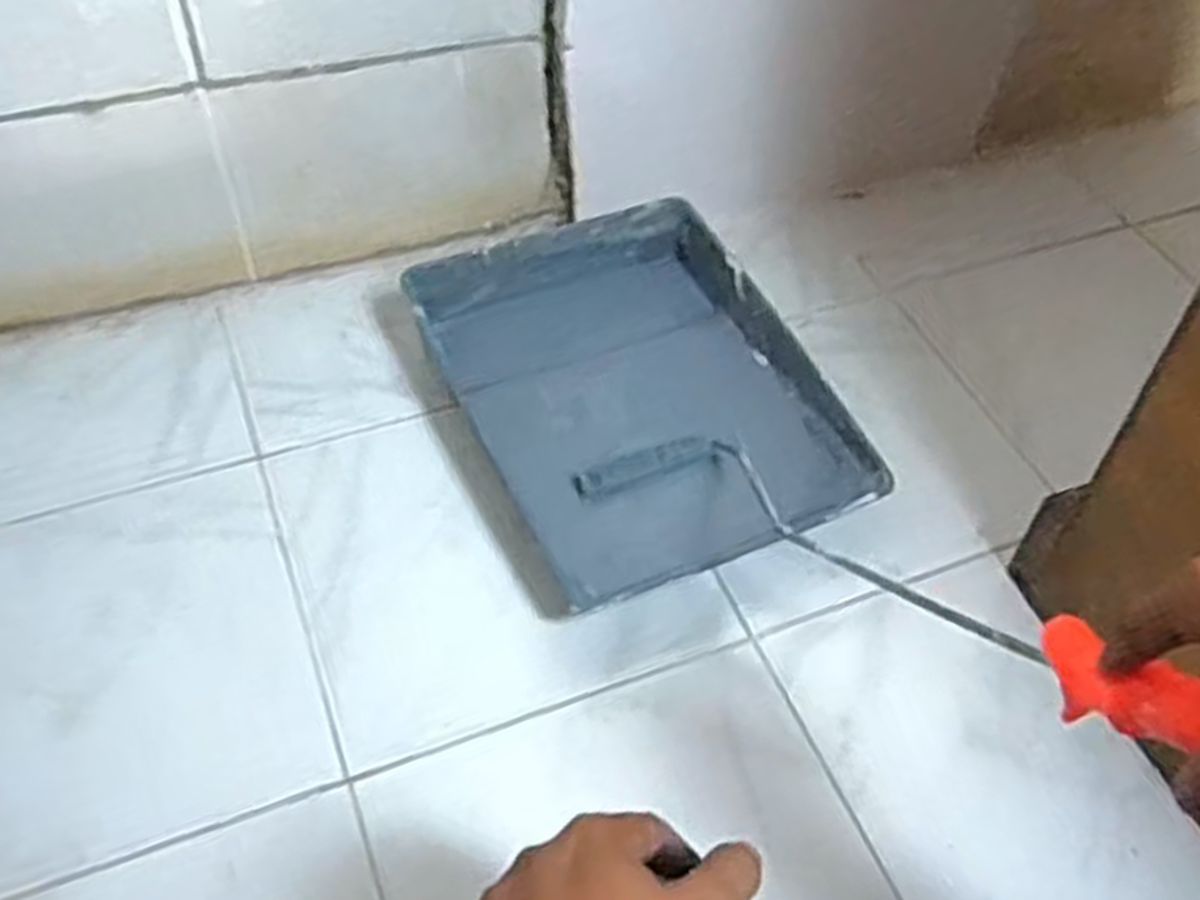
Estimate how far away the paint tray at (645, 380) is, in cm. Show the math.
Endpoints: (542, 228), (730, 563)
Real size ≈ 32.5 cm
Size in the image = √((730 - 542)² + (563 - 228)²) = 384 px
Focal length ≈ 1130 px
Distance = focal length · real size / size in the image = 1130 · 32.5 / 384 = 95.6 cm
